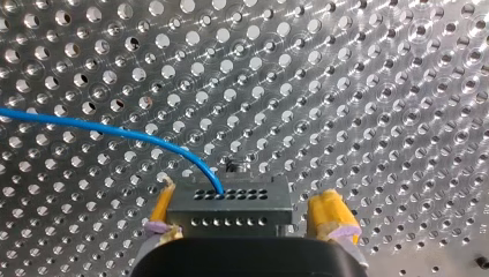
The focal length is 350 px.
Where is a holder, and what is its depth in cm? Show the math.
Pixel: (231, 214)
Opposite edges: (167, 211), (290, 207)
Apparent size = √((290 - 167)² + (211 - 207)²) = 123 px
Actual size ≈ 4.5 cm
Depth = focal length × actual size / apparent size = 350 × 4.5 / 123 = 12.8 cm
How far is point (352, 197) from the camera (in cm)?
28.2
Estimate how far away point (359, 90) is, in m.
0.246
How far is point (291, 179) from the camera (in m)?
0.274
